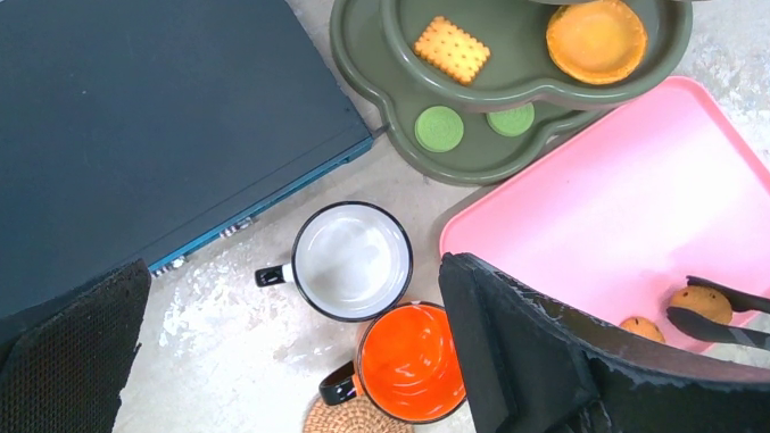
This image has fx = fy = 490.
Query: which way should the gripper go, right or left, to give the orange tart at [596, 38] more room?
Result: Left.
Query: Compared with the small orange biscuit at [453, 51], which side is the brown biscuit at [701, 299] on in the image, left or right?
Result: Right.
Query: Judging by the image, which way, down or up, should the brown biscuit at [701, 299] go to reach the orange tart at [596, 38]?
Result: Up.
